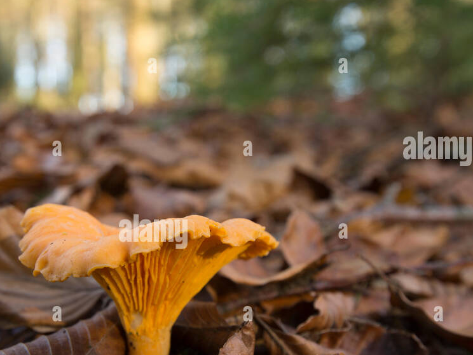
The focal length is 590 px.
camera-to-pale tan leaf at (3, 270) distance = 171 mm
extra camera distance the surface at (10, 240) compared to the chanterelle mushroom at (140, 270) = 41 mm
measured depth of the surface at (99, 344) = 148 mm
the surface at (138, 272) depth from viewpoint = 133 mm
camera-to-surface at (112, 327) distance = 153 mm
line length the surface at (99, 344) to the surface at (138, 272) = 26 mm
